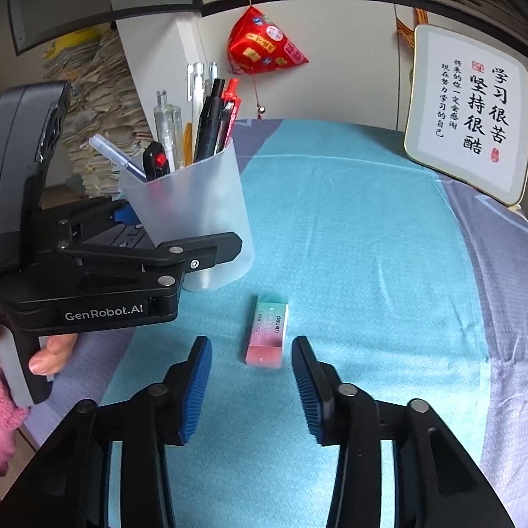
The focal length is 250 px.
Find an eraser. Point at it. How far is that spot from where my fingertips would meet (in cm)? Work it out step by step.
Where the fingertips would meet: at (253, 346), depth: about 12.9 cm
Eraser: at (267, 329), depth: about 14.2 cm
Forward = object depth - fingertip depth = 14.2 - 12.9 = 1.3 cm
Right of the fingertips: about 0.8 cm
Down from the fingertips: about -0.6 cm
Straight-line distance = sqrt(forward^2 + right^2 + down^2) = sqrt(1.3^2 + 0.8^2 + (-0.6)^2) = 1.6 cm
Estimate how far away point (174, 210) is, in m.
0.126
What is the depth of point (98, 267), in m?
0.094
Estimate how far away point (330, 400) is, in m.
0.072
